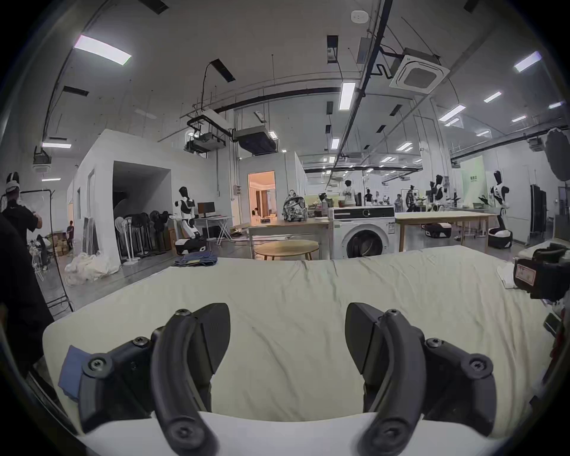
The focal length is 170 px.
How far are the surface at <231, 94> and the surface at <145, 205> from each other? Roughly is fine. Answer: 4.6 m
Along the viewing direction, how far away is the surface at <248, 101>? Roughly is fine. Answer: 3.4 m
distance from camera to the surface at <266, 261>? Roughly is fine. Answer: 1.0 m
